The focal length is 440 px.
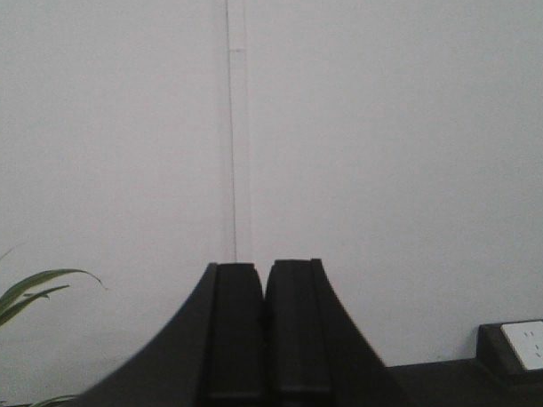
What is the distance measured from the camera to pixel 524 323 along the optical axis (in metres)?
0.843

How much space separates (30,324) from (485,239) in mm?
789

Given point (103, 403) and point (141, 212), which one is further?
point (141, 212)

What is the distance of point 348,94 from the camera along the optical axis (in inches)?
28.03

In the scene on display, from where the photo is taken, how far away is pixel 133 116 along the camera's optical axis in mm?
666

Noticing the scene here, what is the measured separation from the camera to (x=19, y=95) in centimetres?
63.5

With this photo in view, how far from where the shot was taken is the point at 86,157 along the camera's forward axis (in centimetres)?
66.6

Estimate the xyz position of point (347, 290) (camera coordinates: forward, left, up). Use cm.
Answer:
(78.4, -13.4, -15.3)

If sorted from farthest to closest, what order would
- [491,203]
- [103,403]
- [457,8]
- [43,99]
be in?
[491,203]
[457,8]
[43,99]
[103,403]

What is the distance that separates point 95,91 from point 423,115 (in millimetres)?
531

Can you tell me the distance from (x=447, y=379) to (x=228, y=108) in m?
0.607

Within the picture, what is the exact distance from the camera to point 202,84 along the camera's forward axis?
67.3 cm

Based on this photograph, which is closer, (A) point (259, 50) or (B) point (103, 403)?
(B) point (103, 403)

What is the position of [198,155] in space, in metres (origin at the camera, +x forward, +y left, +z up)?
(0.692, 0.117, 0.078)

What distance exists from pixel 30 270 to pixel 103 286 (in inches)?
4.45

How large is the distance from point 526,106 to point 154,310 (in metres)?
0.727

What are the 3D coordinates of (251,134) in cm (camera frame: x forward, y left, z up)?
(70.0, 3.1, 11.2)

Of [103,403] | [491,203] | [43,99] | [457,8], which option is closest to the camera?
[103,403]

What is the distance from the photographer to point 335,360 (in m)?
0.080

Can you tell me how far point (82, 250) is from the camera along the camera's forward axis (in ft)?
2.275

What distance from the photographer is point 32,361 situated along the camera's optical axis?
0.717m

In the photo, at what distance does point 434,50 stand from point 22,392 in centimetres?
88.2

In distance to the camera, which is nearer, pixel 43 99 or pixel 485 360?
pixel 43 99
